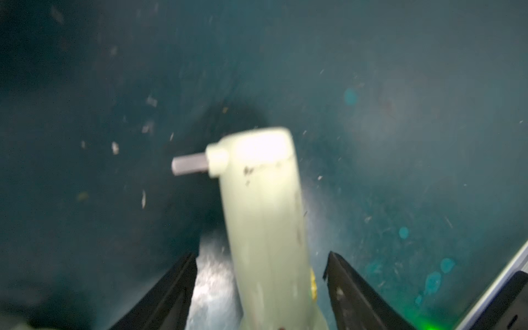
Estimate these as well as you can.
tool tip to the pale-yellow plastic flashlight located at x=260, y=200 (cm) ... 4.3
